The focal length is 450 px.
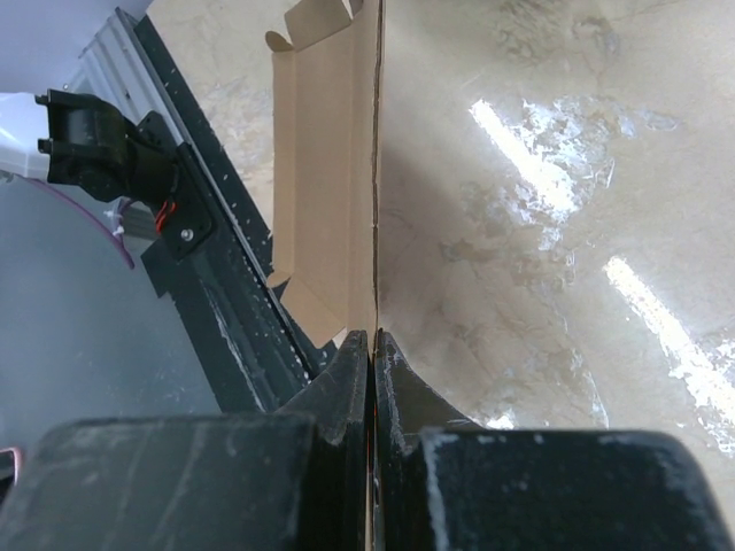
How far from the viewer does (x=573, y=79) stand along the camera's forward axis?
0.368 meters

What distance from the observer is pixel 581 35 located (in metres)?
0.369

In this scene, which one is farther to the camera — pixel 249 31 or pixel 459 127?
pixel 249 31

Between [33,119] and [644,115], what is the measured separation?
51.2 cm

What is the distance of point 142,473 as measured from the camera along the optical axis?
3.1cm

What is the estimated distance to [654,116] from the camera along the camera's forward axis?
341 millimetres

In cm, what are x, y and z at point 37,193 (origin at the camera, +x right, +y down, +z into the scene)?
(-50.9, -13.4, 66.9)

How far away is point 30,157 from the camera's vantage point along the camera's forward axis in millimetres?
394

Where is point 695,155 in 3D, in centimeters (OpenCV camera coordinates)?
(23.3, -9.3, 32.7)

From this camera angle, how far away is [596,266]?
348mm

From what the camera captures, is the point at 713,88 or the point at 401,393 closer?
the point at 401,393

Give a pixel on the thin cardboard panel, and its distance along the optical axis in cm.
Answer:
(327, 172), 29.6 cm

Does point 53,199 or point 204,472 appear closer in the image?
point 204,472

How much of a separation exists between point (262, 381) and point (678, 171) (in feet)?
1.337

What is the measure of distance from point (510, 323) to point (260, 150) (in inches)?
12.85

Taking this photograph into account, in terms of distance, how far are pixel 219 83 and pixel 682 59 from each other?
47.1 cm

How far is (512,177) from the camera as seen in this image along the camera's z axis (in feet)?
1.251

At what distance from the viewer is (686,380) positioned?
0.316 metres
